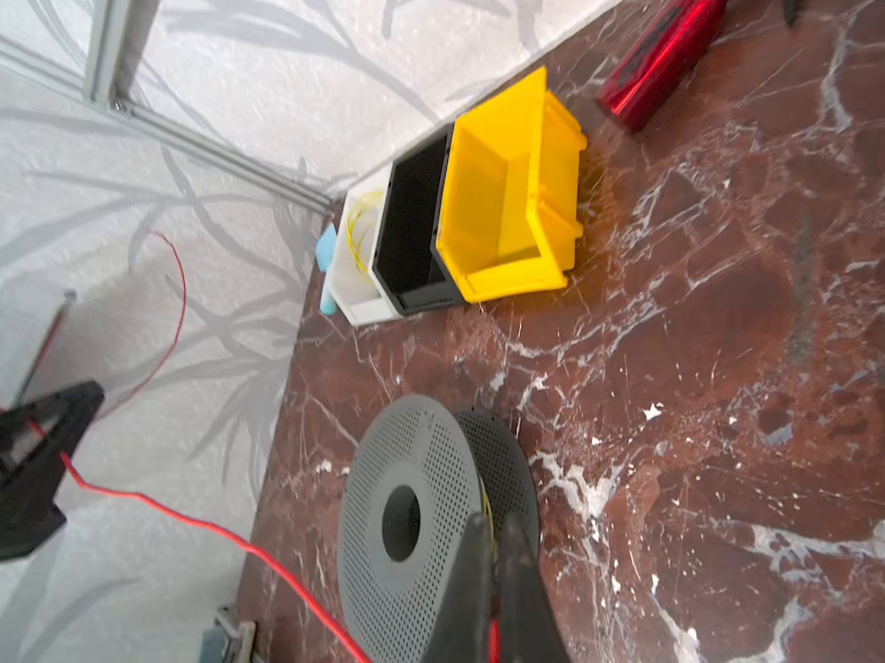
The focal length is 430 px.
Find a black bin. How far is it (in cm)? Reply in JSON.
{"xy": [410, 271], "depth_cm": 53.0}
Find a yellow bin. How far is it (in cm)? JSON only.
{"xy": [507, 234], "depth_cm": 46.5}
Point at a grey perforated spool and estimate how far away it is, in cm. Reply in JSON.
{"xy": [414, 451], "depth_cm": 37.3}
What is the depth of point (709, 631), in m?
0.246
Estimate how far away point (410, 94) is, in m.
0.657
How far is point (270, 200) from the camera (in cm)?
89.5
